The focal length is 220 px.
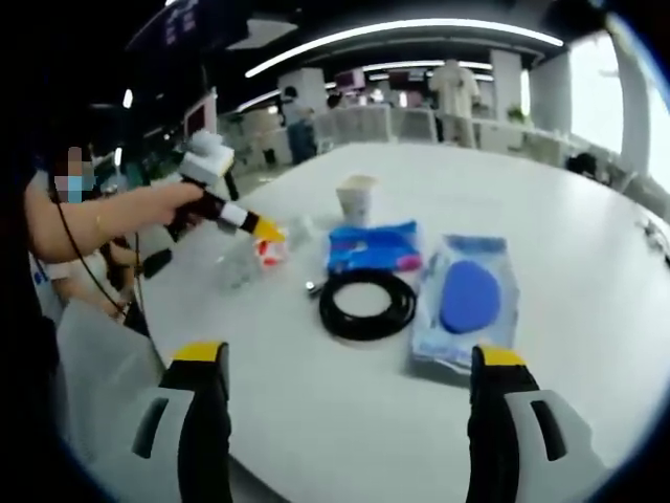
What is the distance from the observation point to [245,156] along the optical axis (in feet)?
15.635

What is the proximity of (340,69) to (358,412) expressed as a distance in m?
6.473

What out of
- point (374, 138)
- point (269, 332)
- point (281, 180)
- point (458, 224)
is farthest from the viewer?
point (374, 138)

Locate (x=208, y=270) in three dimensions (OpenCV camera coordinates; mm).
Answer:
(-257, 39, 364)

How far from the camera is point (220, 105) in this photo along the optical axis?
423.8 centimetres

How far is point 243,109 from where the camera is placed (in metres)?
4.611

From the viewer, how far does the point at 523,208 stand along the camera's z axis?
1.235 ft

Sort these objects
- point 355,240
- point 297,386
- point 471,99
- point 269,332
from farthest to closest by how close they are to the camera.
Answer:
1. point 471,99
2. point 355,240
3. point 269,332
4. point 297,386

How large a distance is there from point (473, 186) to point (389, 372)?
1.653 feet

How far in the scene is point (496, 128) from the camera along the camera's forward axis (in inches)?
79.67

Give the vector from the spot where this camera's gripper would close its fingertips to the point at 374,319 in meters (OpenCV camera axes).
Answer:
(0.020, 0.018, 0.100)

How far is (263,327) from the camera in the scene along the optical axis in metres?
0.250

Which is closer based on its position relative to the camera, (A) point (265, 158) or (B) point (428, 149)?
(B) point (428, 149)

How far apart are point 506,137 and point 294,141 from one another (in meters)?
3.204

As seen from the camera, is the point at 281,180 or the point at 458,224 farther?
the point at 281,180

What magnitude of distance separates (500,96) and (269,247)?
571.6cm

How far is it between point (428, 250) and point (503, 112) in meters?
5.508

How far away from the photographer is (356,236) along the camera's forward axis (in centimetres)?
32.6

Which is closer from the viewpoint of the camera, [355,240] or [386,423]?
[386,423]

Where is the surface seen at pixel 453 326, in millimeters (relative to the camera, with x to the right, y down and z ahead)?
(112, 78, 200)

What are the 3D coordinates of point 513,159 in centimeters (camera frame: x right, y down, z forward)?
(70.4, -37.8, 67.4)

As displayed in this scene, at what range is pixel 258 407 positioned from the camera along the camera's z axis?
0.167 meters

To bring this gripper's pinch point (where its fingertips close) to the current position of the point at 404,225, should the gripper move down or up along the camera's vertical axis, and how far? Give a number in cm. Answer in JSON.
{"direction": "up", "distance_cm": 9.1}

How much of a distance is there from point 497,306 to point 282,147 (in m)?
4.929

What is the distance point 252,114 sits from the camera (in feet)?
15.230

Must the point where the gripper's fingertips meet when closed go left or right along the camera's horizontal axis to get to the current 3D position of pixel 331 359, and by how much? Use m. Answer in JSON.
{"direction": "left", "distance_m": 0.025}

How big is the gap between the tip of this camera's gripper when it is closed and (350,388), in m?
0.089
